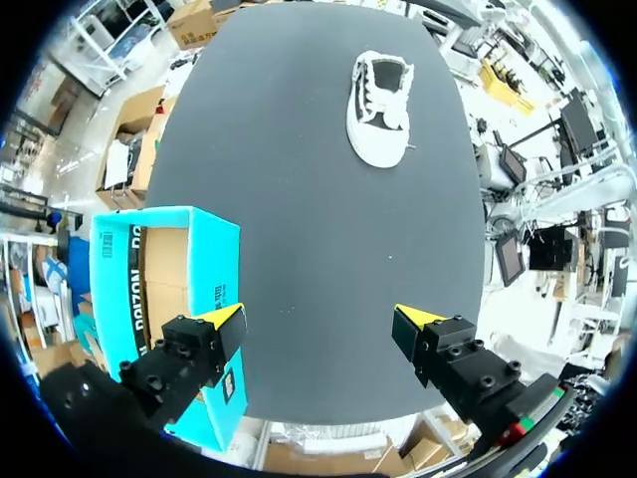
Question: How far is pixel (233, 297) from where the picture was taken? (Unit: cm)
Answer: 28.8 cm.

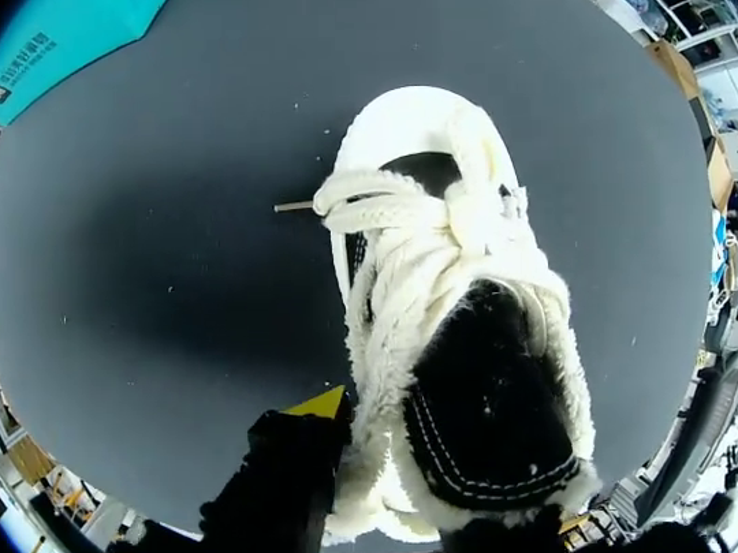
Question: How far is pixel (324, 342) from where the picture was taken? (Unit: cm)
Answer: 15.7 cm.

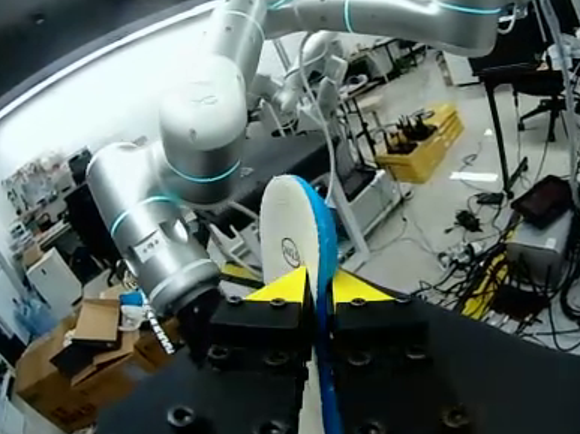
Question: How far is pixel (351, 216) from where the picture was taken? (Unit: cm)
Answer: 167.2 cm.

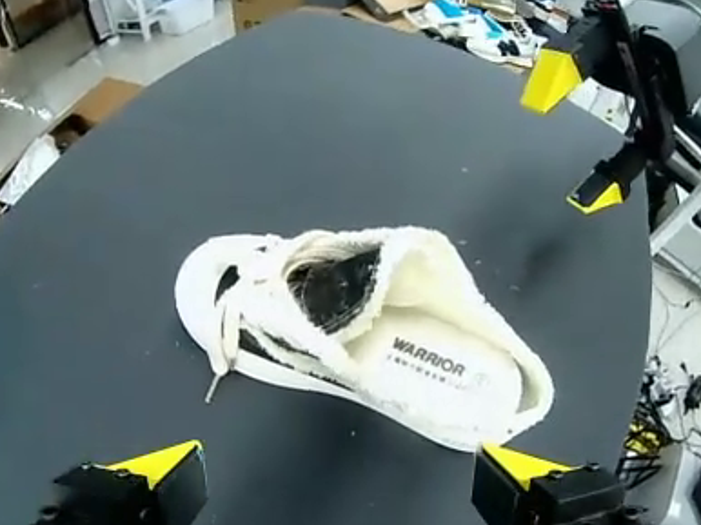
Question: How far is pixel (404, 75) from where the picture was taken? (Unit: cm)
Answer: 49.2 cm.

